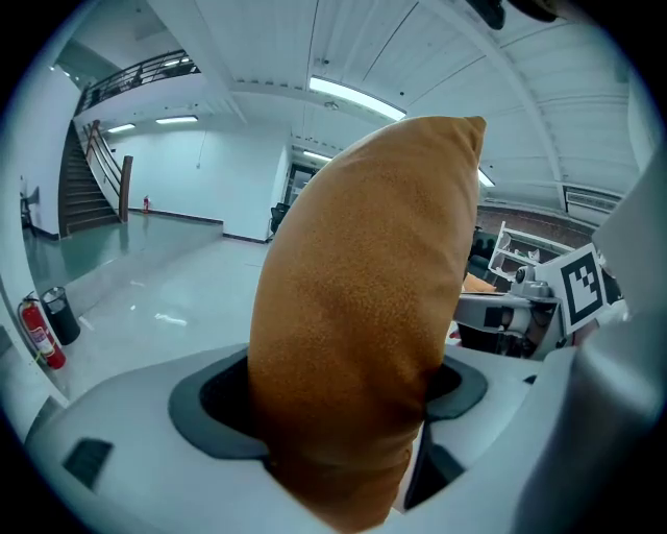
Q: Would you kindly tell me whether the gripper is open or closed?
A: The gripper appears to be closed around a brown cushion, with its jaws held apart by it.
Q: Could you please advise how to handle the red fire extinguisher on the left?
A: Keep it upright and lift it by its handle, taking care not to pull the pin or squeeze the lever.
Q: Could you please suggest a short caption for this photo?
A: Wrist view in a bright, two-level workspace
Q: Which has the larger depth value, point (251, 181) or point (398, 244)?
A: Point (251, 181)
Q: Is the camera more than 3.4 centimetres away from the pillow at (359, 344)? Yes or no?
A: Yes
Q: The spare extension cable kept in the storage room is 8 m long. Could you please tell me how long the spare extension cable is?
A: The spare extension cable is 8 m long.
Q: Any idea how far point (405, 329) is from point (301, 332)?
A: 5.2 centimetres
